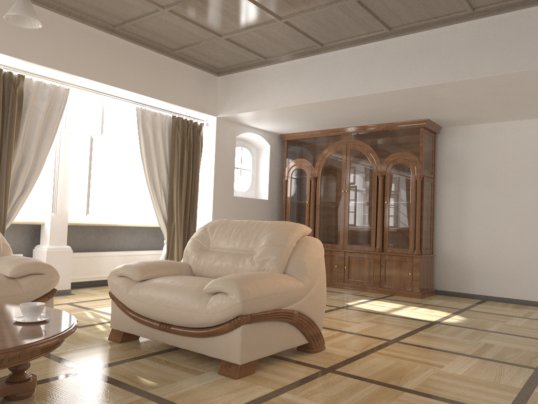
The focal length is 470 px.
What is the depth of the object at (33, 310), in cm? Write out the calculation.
Edges: (19, 305), (44, 305)
Real size ~ 11.4 cm
Size in the image = 44 - 19 = 25 px
Distance from the camera = focal length * real size / size in the image = 470 * 11.4 / 25 = 214.3 cm
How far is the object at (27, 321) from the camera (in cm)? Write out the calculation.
Edges: (13, 320), (49, 318)
Real size ~ 16.5 cm
Size in the image = sqrt((49 - 13)**2 + (320 - 318)**2) = 36 px
Distance from the camera = focal length * real size / size in the image = 470 * 16.5 / 36 = 215.4 cm
